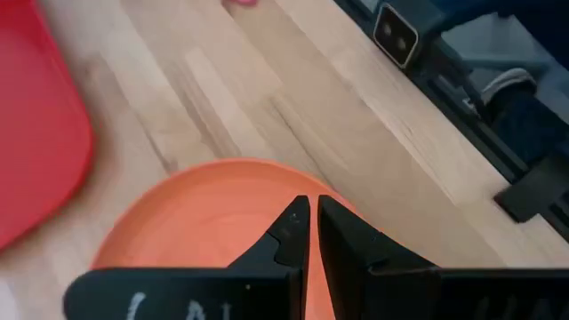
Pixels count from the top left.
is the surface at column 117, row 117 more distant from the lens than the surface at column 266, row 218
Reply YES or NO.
YES

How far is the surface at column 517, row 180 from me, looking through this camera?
22.0 centimetres

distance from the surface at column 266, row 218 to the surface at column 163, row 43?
22.4 centimetres

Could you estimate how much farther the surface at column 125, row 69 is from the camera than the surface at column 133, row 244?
6.3 centimetres

